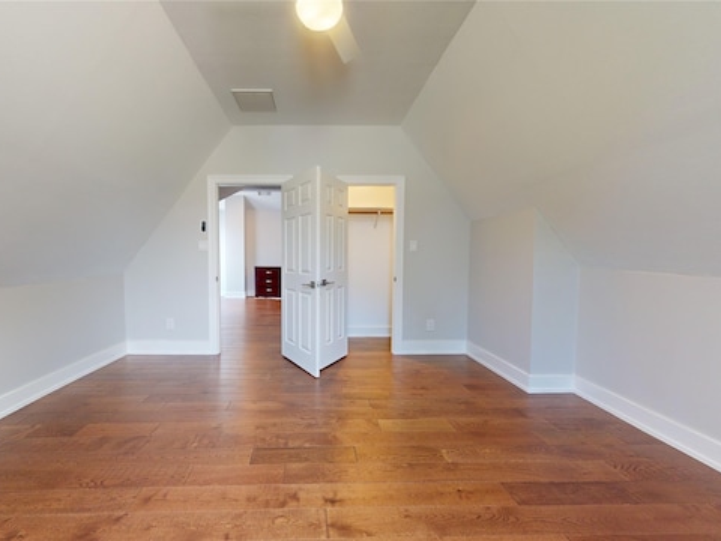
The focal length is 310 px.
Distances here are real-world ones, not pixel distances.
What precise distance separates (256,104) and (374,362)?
9.30 feet

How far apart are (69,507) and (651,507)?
265cm

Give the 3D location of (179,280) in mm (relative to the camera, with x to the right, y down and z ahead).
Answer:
(-2084, 110, 3257)

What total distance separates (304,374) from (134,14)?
9.43ft

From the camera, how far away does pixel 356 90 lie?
2.77 m

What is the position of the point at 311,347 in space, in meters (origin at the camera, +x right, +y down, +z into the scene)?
(-0.51, 0.75, 2.97)

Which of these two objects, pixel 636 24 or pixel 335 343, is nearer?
pixel 636 24

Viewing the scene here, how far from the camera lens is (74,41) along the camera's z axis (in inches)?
54.3

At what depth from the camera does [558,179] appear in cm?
238

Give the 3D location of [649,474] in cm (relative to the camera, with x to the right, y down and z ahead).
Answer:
(147, 107, 189)

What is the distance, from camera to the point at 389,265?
15.0 feet

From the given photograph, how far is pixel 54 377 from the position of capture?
7.48ft

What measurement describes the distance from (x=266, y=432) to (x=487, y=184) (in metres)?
2.77

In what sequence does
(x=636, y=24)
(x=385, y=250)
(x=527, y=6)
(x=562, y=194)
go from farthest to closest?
(x=385, y=250), (x=562, y=194), (x=527, y=6), (x=636, y=24)

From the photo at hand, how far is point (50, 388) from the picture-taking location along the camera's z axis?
7.30 ft

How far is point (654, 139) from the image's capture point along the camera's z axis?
171 centimetres

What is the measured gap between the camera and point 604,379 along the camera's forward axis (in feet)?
8.78

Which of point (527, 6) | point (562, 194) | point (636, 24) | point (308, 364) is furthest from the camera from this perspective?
point (308, 364)

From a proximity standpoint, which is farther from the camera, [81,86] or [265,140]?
[265,140]

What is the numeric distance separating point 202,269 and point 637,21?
11.8 ft

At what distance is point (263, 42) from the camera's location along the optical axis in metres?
2.08

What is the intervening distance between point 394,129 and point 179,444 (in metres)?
3.49
